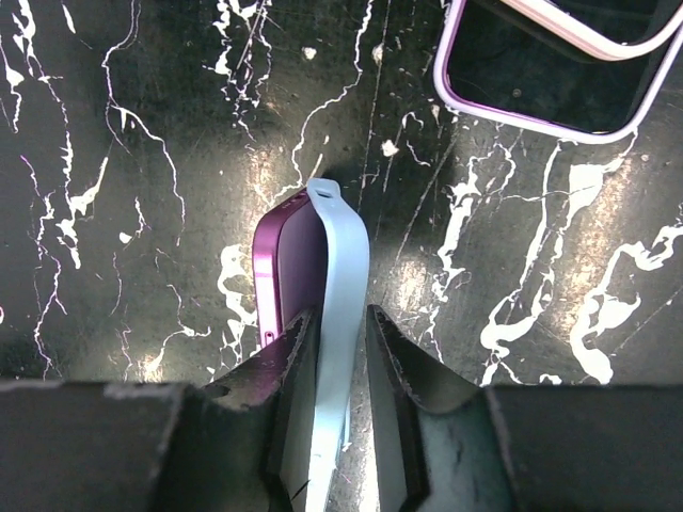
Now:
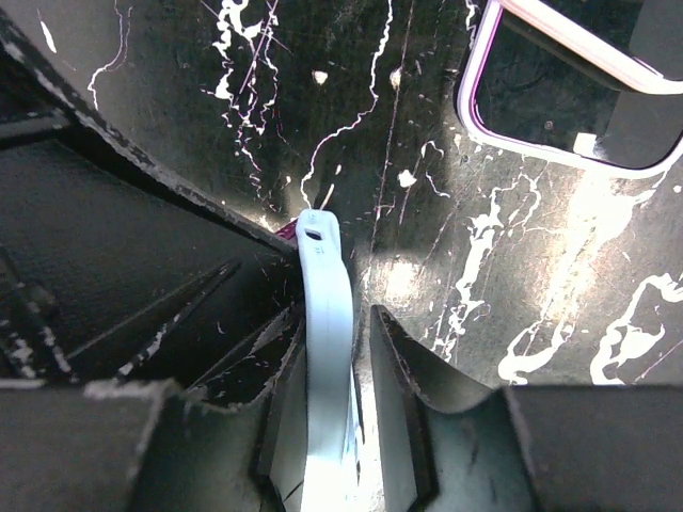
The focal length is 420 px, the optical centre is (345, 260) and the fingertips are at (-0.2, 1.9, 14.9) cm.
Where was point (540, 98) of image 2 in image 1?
[507, 67]
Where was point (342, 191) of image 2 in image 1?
[329, 160]
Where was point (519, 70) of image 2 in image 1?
[487, 42]
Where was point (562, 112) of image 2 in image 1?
[528, 80]
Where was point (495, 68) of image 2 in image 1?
[465, 41]
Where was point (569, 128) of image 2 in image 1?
[535, 95]
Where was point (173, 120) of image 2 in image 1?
[177, 94]
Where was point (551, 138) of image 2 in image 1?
[519, 105]
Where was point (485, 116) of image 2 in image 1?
[456, 86]
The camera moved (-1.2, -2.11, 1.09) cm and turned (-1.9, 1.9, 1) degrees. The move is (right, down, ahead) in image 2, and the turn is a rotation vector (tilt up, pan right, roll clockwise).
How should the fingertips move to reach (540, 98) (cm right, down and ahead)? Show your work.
Match in image 1: (507, 67)
Lens distortion: small
Corrected for the turn = (507, 67) rotated by (1.9, -1.9, -1) degrees = (490, 50)
Parallax in x = 490 - 540 = -50 px
Pixels from centre = 490 - 345 = 145 px
Depth = (focal length · move right - pixels from centre · move ahead) / parallax = (420 · (-1.2) - 145 · 1.09) / (-50) = (-504 - 158.05) / (-50) = -662.05 / (-50) = 13.2 cm
Right of the camera = (x - centre x) · depth / focal length = (540 - 345) · 13.2 / 420 = 6.1 cm
Down from the camera = (y - centre y) · depth / focal length = (98 - 260) · 13.2 / 420 = -5.1 cm
From the fingertips = (right, down, depth) - fingertips = (6.1, -5.1, 13.2) - (-0.2, 1.9, 14.9) = (6.3, -7.0, -1.7) cm
Between the fingers? no
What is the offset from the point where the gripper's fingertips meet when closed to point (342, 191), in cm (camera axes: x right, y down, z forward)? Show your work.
Match in image 1: (329, 160)
Lens distortion: small
Corrected for the turn = (329, 160) rotated by (1.9, -1.9, -1) degrees = (313, 145)
Parallax in y = 145 - 191 = -46 px
Pixels from centre = 145 - 260 = -115 px
Depth = (focal length · move down - pixels from centre · move ahead) / parallax = (420 · (-2.11) - (-115) · 1.09) / (-46) = (-886.2 - (-125.35)) / (-46) = -760.85 / (-46) = 16.5 cm
Right of the camera = (x - centre x) · depth / focal length = (342 - 345) · 16.5 / 420 = -0.1 cm
Down from the camera = (y - centre y) · depth / focal length = (191 - 260) · 16.5 / 420 = -2.7 cm
From the fingertips = (right, down, depth) - fingertips = (-0.1, -2.7, 16.5) - (-0.2, 1.9, 14.9) = (0.1, -4.6, 1.6) cm
Between the fingers? no
